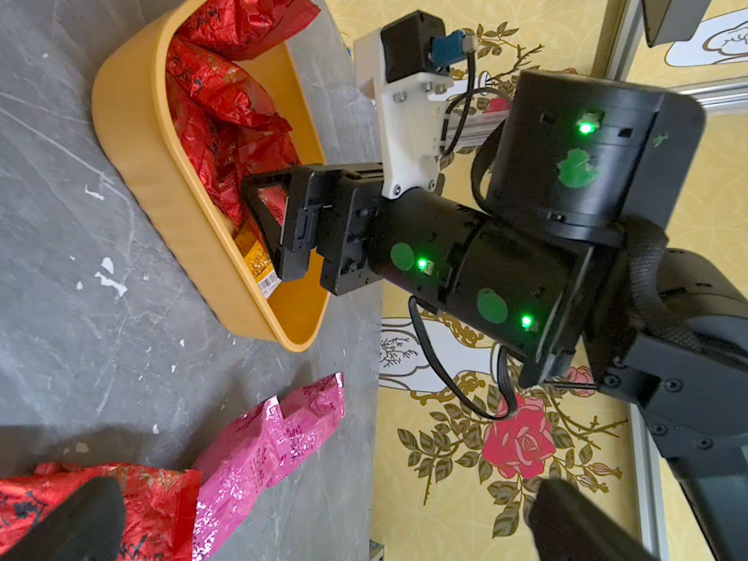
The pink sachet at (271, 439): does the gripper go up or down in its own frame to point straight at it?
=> down
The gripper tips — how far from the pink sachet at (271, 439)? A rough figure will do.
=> about 0.27 m
